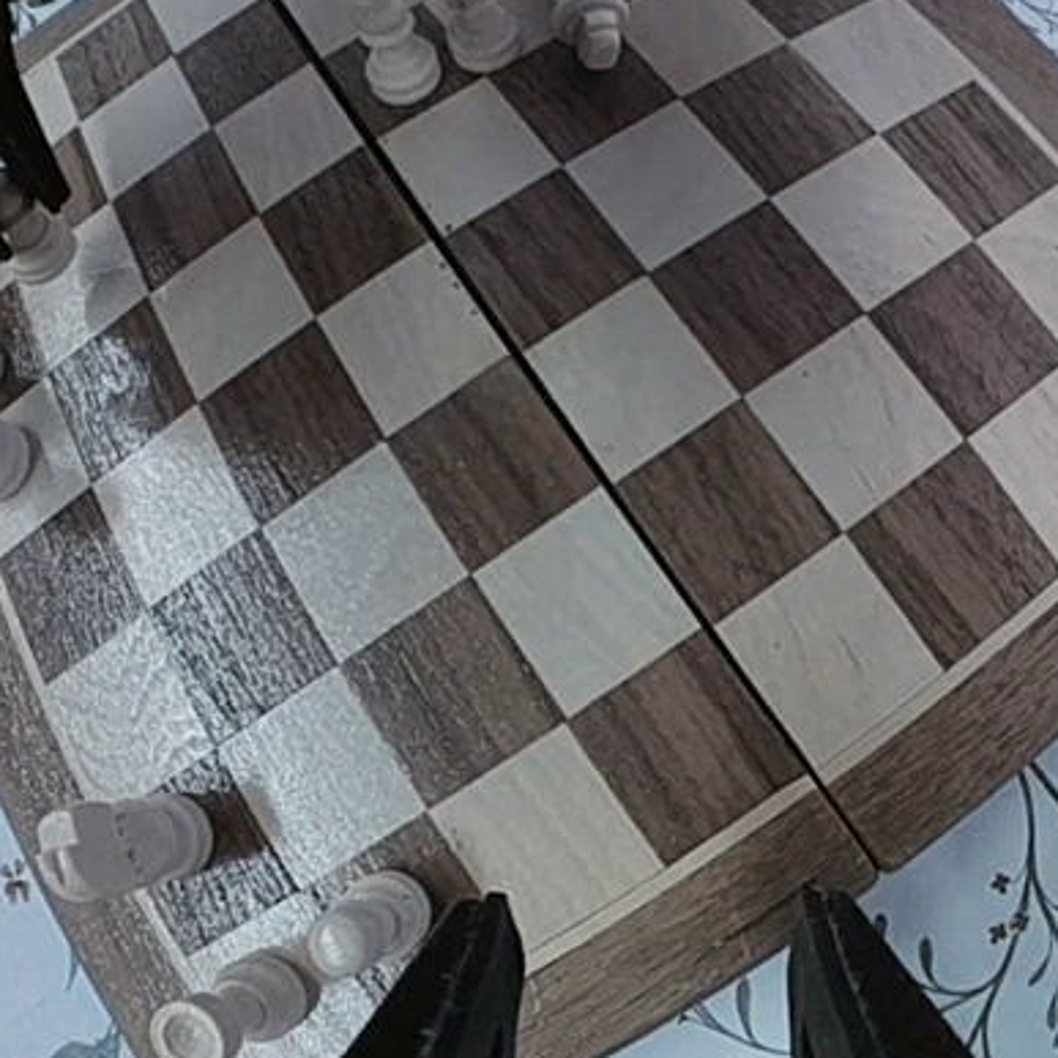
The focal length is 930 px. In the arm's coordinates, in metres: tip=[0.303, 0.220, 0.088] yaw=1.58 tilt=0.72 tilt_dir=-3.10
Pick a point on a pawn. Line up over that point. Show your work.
Pawn: pixel (403, 69)
Where the gripper would land: (656, 860)
Error right in the picture: about -0.050 m
Error up in the picture: about 0.154 m
Picture right, in the arm's axes = (cos(yaw), sin(yaw)) = (cos(1.58), sin(1.58)) = (-0.009, 1.000)
Picture up, in the arm's axes = (-sin(yaw), cos(yaw)) = (-1.000, -0.009)
Move = error right * picture right + error up * picture up = -0.050 * (-0.009, 1.000) + 0.154 * (-1.000, -0.009) = (-0.154, -0.051) m
Target = tip + move = (0.303, 0.220) + (-0.154, -0.051) = (0.149, 0.169) m
Length of the move = sqrt((-0.154)^2 + (-0.051)^2) = 0.162 m
Lined up to begin with (within 0.02 m)? 0.162 >= 0.02, so no
